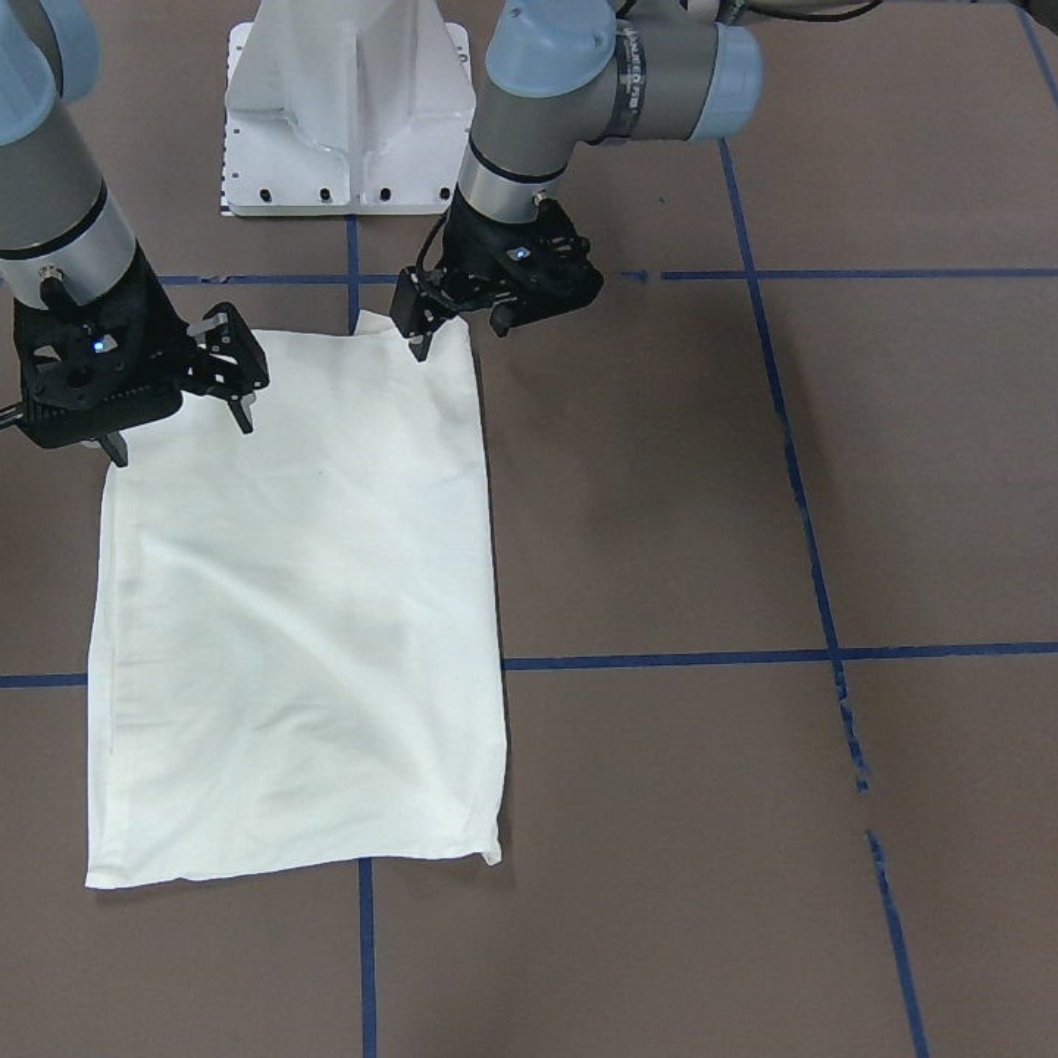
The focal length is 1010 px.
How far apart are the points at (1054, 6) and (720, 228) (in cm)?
33.5
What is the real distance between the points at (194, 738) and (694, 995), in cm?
42.4
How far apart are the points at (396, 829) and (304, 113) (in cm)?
71.1
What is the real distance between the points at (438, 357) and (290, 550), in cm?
22.5
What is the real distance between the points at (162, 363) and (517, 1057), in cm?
53.9
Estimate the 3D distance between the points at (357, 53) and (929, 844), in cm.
82.8
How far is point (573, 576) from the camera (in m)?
0.879
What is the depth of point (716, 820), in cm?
79.6
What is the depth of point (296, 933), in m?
0.750
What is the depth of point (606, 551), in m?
0.888
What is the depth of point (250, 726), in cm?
81.0
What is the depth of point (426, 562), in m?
0.854
